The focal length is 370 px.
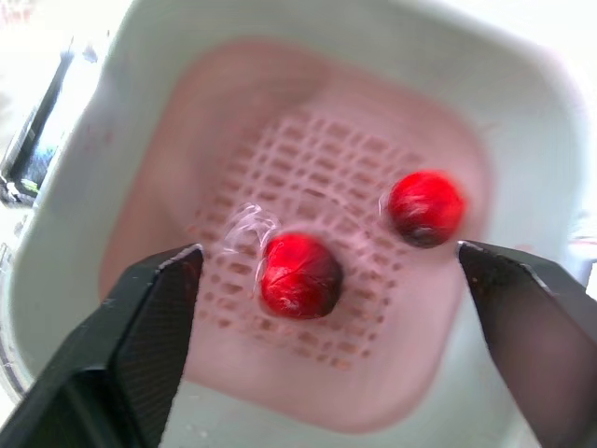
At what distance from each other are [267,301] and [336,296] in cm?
2.7

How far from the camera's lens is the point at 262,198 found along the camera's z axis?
0.482ft

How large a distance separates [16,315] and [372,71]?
14.5 cm

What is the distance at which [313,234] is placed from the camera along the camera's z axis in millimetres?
147

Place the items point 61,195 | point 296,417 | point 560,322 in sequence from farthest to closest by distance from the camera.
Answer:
point 296,417 → point 61,195 → point 560,322

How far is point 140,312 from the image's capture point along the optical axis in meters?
0.06

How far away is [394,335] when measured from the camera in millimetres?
145

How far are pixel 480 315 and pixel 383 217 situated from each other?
0.07 meters

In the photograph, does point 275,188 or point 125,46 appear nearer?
point 125,46

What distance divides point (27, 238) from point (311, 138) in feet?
0.33

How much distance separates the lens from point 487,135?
0.478 ft

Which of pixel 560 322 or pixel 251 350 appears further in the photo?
pixel 251 350

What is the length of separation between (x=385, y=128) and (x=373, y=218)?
3.8 cm

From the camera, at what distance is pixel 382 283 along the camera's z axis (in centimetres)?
14.6

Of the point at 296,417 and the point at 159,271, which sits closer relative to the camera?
the point at 159,271

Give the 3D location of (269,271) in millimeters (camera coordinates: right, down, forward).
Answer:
(-12, 17, 138)

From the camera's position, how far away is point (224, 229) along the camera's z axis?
14.4cm

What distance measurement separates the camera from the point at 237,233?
0.474ft

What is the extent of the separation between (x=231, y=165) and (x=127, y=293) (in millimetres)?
88

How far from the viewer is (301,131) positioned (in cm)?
14.9

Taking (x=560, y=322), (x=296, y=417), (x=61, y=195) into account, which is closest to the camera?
(x=560, y=322)

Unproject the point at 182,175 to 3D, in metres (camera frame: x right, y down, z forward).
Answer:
(-0.047, -0.020, 0.143)

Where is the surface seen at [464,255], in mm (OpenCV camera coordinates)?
(45, 8, 99)
